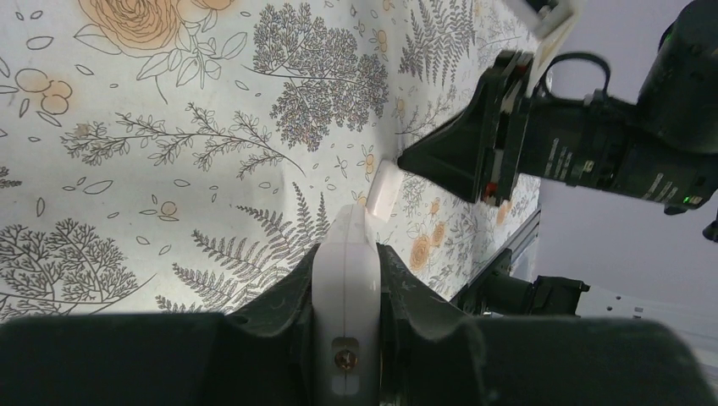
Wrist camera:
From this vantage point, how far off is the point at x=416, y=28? That's 31.6 centimeters.
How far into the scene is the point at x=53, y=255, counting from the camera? It's about 14.9 centimeters away.
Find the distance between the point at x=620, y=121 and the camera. Depth: 21.7 centimeters.
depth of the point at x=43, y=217 Roughly 14.4 centimeters from the viewpoint.
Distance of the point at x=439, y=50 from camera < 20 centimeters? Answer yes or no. no
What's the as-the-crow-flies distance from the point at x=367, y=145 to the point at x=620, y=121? Around 17.0 centimeters, point to point.
